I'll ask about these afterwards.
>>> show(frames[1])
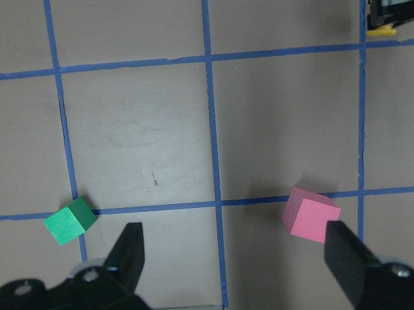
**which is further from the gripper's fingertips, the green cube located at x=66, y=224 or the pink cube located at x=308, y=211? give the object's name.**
the green cube

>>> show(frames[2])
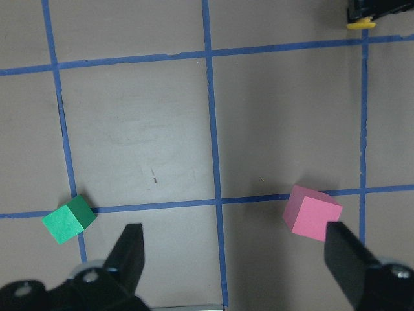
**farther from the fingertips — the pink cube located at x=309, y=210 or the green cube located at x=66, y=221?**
the green cube

